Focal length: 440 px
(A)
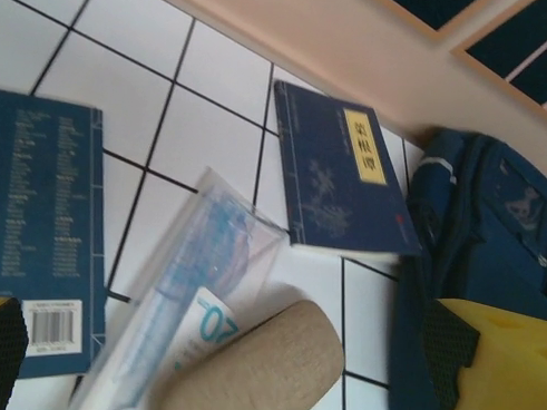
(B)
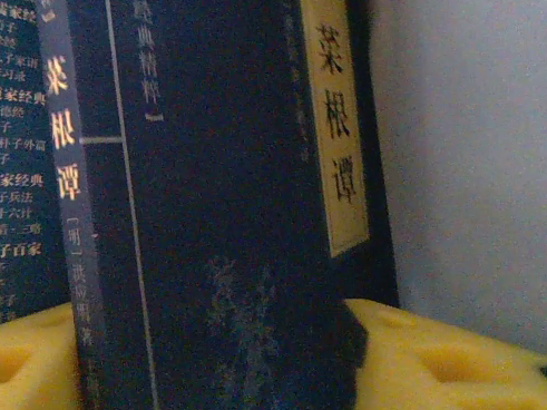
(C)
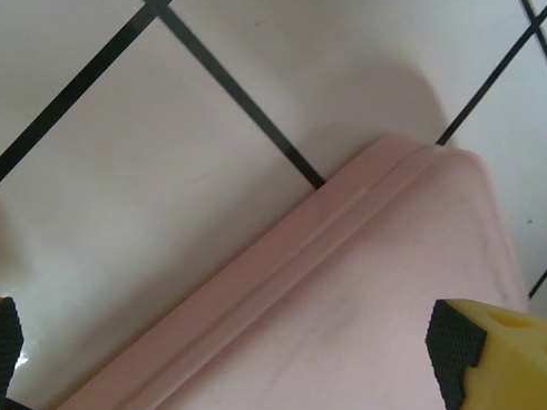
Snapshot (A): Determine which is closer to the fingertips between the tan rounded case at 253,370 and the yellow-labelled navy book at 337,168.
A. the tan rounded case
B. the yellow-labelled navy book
A

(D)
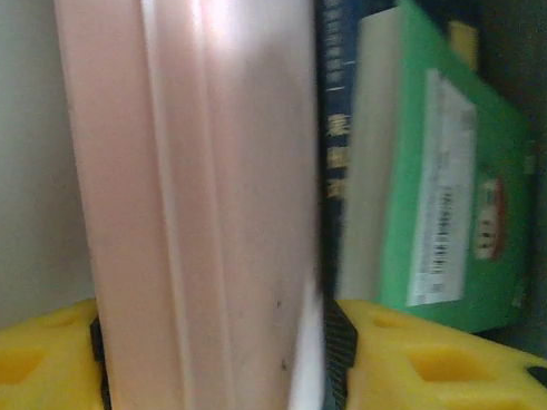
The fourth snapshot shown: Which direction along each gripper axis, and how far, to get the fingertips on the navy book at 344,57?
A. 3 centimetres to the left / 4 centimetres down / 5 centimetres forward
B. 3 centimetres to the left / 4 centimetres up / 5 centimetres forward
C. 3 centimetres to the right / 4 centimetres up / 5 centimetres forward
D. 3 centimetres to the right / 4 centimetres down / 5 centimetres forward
C

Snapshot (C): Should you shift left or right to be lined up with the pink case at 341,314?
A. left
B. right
B

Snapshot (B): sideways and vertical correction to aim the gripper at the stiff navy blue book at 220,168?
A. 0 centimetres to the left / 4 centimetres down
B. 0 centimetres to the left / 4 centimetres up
B

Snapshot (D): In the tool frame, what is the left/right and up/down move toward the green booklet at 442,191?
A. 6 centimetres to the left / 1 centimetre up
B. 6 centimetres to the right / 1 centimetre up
B

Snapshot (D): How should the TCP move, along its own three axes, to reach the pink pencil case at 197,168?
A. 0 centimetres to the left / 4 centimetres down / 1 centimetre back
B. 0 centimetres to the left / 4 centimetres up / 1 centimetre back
B

